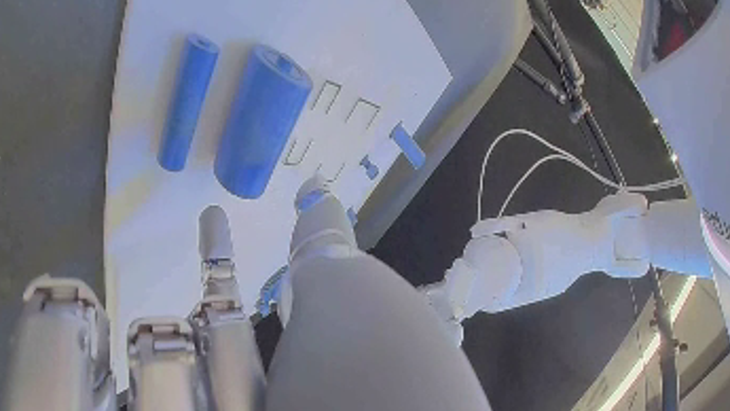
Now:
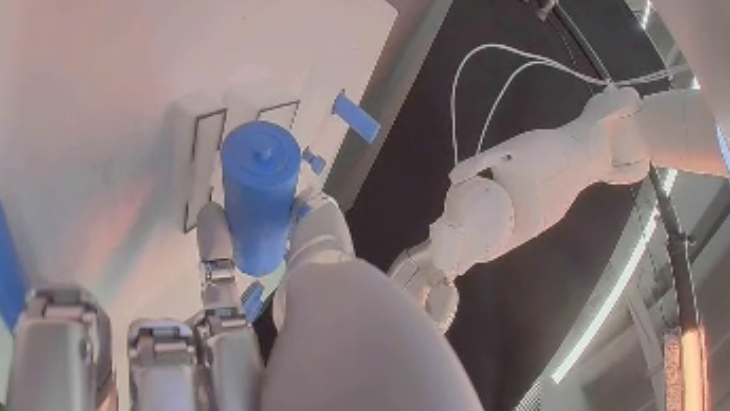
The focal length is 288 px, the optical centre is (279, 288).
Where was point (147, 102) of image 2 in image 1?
[300, 53]
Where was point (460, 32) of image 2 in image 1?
[499, 117]
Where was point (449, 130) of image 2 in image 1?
[476, 196]
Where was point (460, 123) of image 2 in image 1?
[485, 192]
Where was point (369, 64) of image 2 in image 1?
[422, 110]
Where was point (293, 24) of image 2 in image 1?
[385, 52]
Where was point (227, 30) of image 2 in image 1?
[352, 35]
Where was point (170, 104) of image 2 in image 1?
[310, 63]
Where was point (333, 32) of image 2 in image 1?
[406, 71]
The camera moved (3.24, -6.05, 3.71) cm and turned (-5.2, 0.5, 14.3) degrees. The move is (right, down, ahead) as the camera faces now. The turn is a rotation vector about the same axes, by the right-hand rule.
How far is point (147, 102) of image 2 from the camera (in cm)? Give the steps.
Same point in image 1: (300, 53)
Lens distortion: too large to triangulate
Estimated depth ≈ 9.2 cm
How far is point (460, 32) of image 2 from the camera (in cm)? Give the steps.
Same point in image 1: (499, 117)
Lens distortion: too large to triangulate
Estimated depth ≈ 47.9 cm
